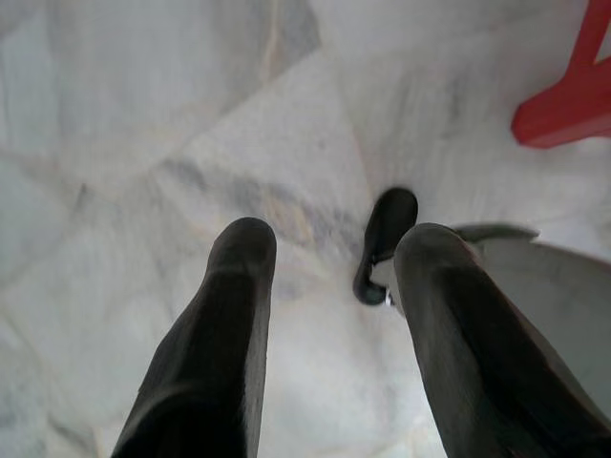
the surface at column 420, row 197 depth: 62.8 centimetres.
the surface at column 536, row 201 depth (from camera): 61.4 centimetres.
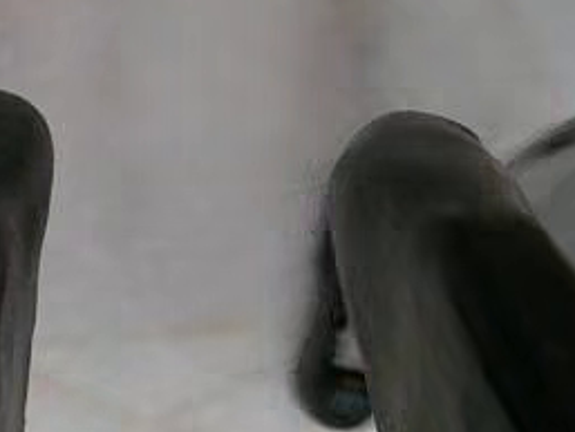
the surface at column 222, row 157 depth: 63.3 centimetres.
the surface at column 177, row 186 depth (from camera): 63.1 centimetres.
